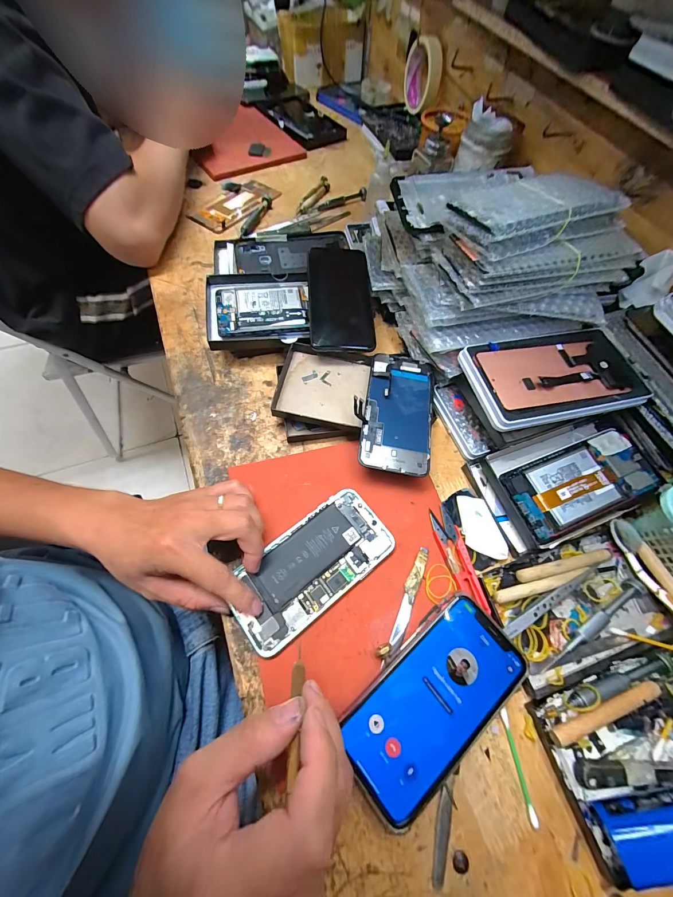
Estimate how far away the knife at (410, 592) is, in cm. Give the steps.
Edge pixels: (424, 546), (391, 650)
Physical size across the line of sight ≈ 9.8 cm
Size in pixels = √((424 - 391)² + (650 - 546)²) = 109 px
Focal length ≈ 320 px
Depth = focal length × physical size / size in pixels = 320 × 9.8 / 109 = 28.8 cm
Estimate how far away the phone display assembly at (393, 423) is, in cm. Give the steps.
Edge pixels: (397, 357), (391, 473)
Physical size across the line of sight ≈ 12.3 cm
Size in pixels = √((397 - 391)² + (473 - 357)²) = 116 px
Depth = focal length × physical size / size in pixels = 320 × 12.3 / 116 = 33.9 cm
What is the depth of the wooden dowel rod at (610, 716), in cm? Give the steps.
Edge pixels: (552, 741), (660, 685)
Physical size across the line of sight ≈ 9.7 cm
Size in pixels = √((660 - 552)² + (741 - 685)²) = 122 px
Depth = focal length × physical size / size in pixels = 320 × 9.7 / 122 = 25.4 cm
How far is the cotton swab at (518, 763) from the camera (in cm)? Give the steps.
Edge pixels: (502, 708), (536, 830)
Physical size across the line of sight ≈ 9.6 cm
Size in pixels = √((536 - 502)² + (830 - 708)²) = 127 px
Depth = focal length × physical size / size in pixels = 320 × 9.6 / 127 = 24.2 cm
